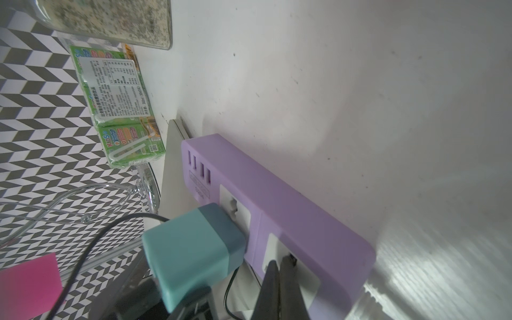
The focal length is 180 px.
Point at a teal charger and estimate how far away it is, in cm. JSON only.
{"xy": [194, 248], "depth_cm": 10.1}
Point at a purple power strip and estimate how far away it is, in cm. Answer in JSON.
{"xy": [335, 252], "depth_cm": 8.2}
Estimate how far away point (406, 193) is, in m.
0.076
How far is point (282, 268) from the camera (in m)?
0.082
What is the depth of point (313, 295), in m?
0.083
